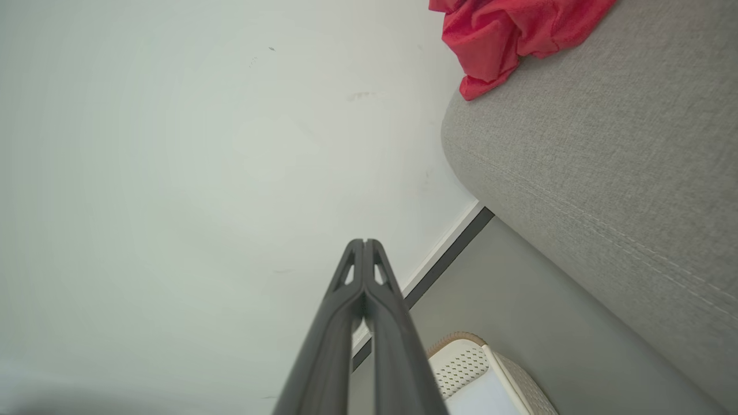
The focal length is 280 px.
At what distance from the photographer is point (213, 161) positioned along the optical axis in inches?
21.10

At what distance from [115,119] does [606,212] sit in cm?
69.2

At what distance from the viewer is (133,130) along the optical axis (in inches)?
19.19

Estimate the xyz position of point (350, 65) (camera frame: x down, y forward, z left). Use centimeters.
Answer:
(-29.6, 49.6, 3.0)

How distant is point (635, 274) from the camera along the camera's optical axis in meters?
0.170

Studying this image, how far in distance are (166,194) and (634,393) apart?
2.763ft

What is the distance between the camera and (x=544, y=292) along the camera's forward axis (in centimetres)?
52.3

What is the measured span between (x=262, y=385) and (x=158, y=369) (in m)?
0.298

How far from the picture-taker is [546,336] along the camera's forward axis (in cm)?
48.7

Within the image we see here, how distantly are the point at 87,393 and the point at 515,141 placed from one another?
4.120 feet

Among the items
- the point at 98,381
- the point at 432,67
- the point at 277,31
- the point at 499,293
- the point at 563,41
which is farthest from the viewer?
the point at 98,381

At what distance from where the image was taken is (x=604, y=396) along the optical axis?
15.10 inches

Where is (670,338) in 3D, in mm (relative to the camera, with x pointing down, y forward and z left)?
(69, 167, -195)

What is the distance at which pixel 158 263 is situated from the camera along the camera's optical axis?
0.622m

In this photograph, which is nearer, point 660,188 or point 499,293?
point 660,188

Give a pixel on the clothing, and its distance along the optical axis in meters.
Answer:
(507, 35), 0.240 meters

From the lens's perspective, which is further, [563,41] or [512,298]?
[512,298]

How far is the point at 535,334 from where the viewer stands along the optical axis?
0.503 metres
